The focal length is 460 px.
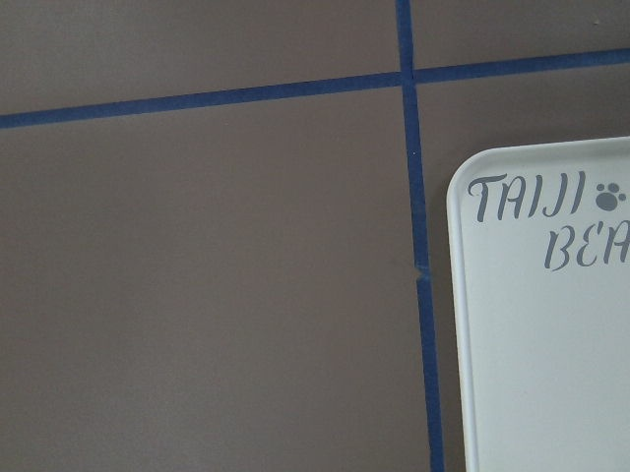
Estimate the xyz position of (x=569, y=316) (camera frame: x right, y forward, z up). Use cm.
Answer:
(17.4, 31.4, -5.3)

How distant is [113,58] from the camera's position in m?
0.331

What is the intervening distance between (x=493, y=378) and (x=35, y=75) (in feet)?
1.301

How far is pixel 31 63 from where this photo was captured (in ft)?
1.103

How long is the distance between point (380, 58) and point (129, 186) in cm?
20.2

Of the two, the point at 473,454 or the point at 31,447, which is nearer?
the point at 473,454

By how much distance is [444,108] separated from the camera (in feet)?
1.036

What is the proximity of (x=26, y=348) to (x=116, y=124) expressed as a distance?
0.185 metres

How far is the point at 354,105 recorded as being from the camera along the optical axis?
32.0 cm

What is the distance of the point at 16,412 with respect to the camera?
35.1cm

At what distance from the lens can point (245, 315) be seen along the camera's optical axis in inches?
13.14

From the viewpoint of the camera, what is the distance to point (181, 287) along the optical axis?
13.26 inches

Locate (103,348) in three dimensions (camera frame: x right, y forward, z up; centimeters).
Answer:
(-15.9, 34.3, -8.3)

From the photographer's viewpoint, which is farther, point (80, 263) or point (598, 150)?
point (80, 263)

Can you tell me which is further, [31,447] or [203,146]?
[31,447]

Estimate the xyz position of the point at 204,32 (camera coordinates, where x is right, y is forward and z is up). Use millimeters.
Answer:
(-79, 325, 146)

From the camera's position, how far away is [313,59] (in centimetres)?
32.1

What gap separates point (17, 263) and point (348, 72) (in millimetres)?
284

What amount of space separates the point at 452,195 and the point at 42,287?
12.12 inches

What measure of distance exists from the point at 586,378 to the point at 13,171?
43.9cm

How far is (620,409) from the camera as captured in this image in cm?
31.4
